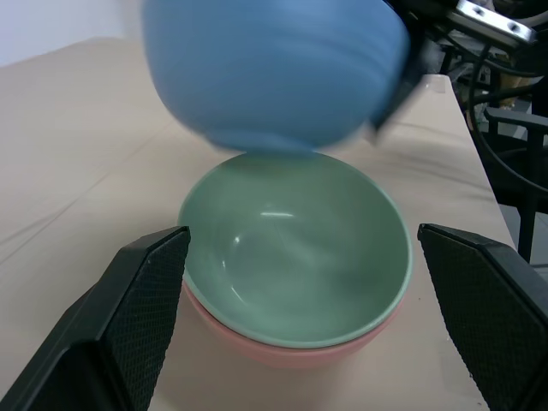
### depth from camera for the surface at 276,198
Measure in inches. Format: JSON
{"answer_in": 9.7}

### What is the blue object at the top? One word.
Bowl

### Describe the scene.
A green bowl sits nested in a pink bowl on a pale beige tabletop, between two dark gripper fingers. A blurry blue bowl is held above them, close to the camera. Black robotic equipment and cables are visible at the upper right.

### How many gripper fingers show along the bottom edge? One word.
Two

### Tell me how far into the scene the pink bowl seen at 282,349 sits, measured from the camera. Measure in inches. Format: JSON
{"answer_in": 5.7}

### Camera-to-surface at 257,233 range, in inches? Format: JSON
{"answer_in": 9.6}

